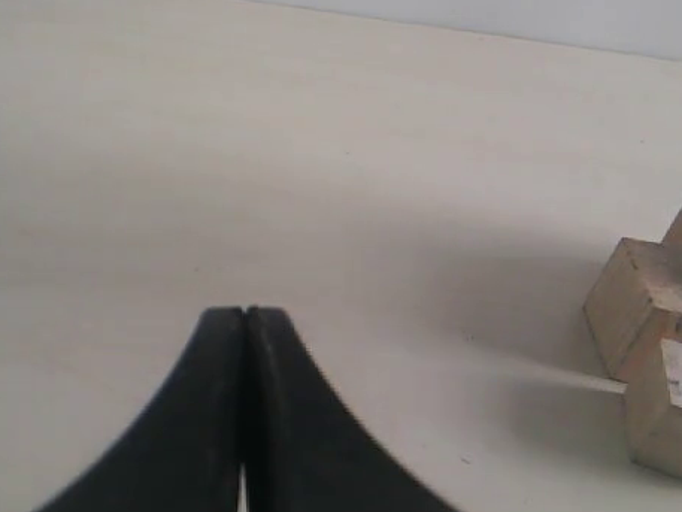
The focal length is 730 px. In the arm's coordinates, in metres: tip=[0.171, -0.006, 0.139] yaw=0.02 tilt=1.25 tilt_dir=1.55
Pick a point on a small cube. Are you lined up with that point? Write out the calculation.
Small cube: pixel (675, 394)
Spot straight below the gripper: below the picture
Gap right in the picture ≈ 0.189 m
Gap up in the picture ≈ 0.100 m
Picture right, in the arm's axes = (cos(yaw), sin(yaw)) = (cos(0.02), sin(0.02)) = (1.000, 0.020)
Picture up, in the arm's axes = (-sin(yaw), cos(yaw)) = (-0.020, 1.000)
Move = gap right × picture right + gap up × picture up = 0.189 × (1.000, 0.020) + 0.100 × (-0.020, 1.000) = (0.187, 0.104) m
Target = tip + move = (0.171, -0.006) + (0.187, 0.104) = (0.358, 0.098) m
Distance to move = √(0.187² + 0.104²) = 0.214 m
Lined up (within 0.02 m)? 0.214 ≥ 0.02, so no
